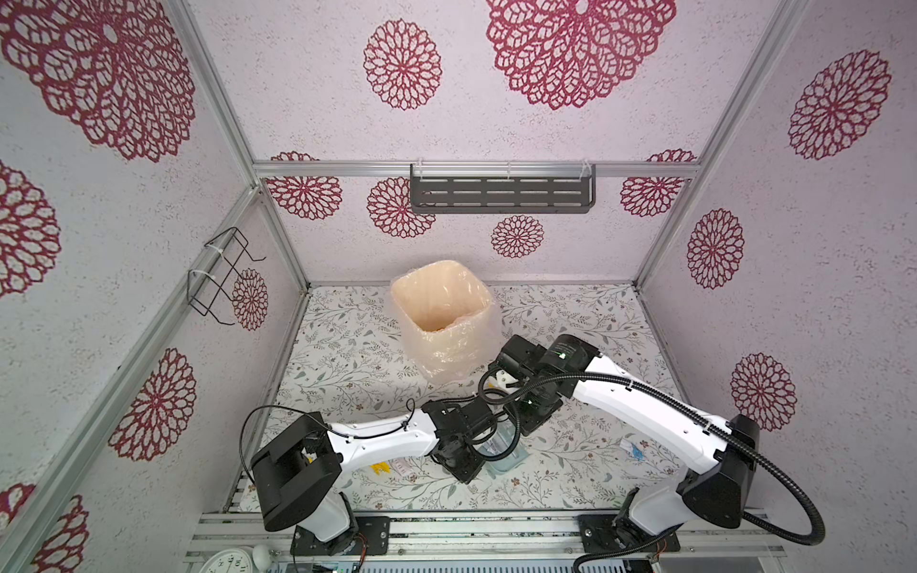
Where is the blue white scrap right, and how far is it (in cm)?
(629, 446), 86.9 cm
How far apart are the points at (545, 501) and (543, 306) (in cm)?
59.4
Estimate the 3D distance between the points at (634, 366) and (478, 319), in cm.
53.9
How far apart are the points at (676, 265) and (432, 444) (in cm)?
96.0
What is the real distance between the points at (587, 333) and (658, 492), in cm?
58.6
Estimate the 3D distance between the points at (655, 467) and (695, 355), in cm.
36.0
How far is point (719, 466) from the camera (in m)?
0.40
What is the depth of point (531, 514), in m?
0.79
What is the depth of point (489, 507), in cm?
79.7
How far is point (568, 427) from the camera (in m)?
0.92
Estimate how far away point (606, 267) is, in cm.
125.0
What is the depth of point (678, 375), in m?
1.07
